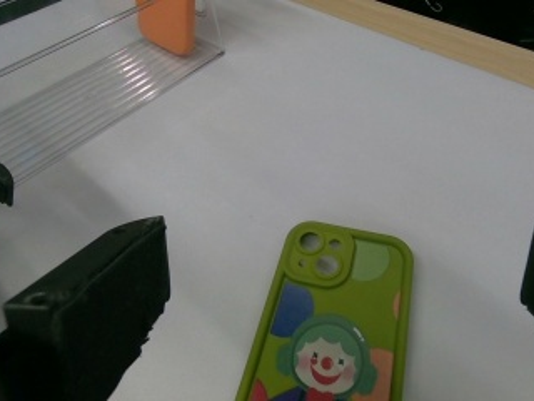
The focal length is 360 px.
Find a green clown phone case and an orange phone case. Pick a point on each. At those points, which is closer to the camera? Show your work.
Green clown phone case: pixel (329, 346), depth ≈ 18.0 cm
Orange phone case: pixel (167, 17), depth ≈ 33.5 cm
Compare the depths: 18.0 < 33.5
Answer: green clown phone case
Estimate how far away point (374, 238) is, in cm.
21.3
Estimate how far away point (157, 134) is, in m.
0.293
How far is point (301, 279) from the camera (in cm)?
19.9
